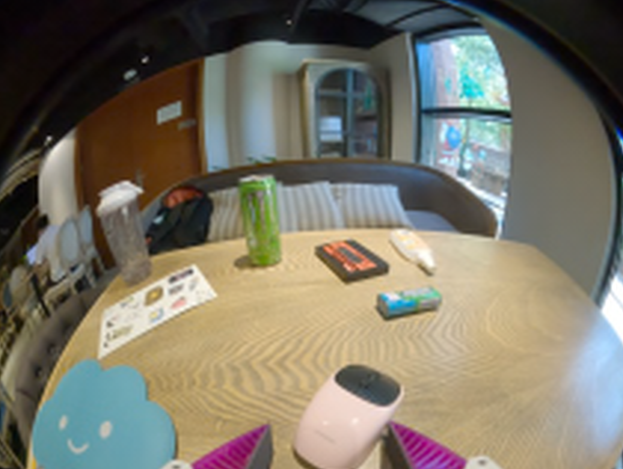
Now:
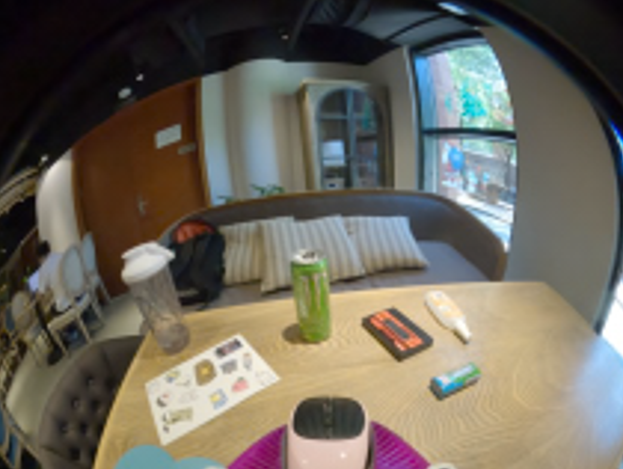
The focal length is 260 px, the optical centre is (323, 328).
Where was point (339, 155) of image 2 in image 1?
[336, 131]
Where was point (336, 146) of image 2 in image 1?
[334, 122]
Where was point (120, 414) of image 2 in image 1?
[76, 338]
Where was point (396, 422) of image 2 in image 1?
[326, 337]
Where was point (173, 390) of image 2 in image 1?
[122, 313]
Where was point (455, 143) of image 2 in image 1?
[453, 123]
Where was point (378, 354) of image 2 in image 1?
[325, 277]
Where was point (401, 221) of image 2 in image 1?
[390, 189]
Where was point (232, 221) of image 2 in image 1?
[222, 186]
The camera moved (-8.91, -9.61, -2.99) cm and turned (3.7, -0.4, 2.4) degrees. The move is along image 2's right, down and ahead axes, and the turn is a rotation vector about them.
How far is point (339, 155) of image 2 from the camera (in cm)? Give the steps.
Same point in image 1: (336, 131)
Lens distortion: too large to triangulate
Estimated depth ≈ 205.1 cm
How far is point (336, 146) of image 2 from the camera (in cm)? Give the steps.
Same point in image 1: (334, 122)
Lens distortion: too large to triangulate
Estimated depth ≈ 199.3 cm
